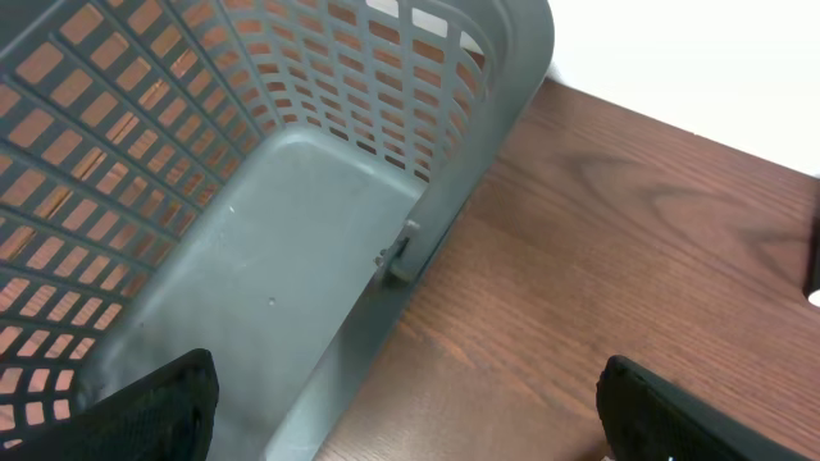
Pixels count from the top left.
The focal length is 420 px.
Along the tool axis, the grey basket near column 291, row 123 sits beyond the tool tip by 39.3 cm.
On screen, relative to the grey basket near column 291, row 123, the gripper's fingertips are lower.
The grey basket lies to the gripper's left.
